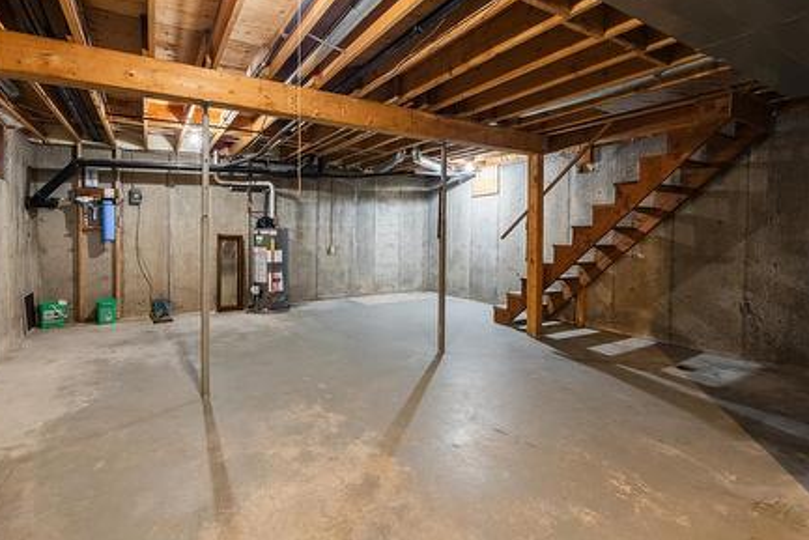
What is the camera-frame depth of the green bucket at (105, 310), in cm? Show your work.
Edge pixels: (105, 297), (105, 324)
Real size across the view ≈ 36.5 cm
Size in the image = 324 - 297 = 27 px
Focal length ≈ 390 px
Depth = focal length · real size / size in the image = 390 · 36.5 / 27 = 527.2 cm
